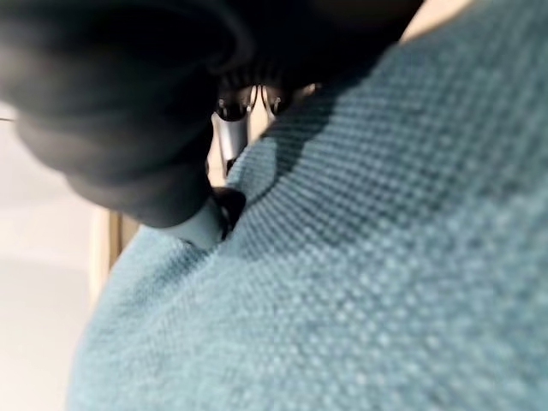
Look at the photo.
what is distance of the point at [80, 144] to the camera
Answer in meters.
I'd say 0.053 m.

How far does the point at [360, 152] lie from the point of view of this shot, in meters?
0.061 m from the camera.

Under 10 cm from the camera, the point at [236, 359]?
yes

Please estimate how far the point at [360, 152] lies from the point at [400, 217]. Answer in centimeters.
They're about 1.8 cm apart.

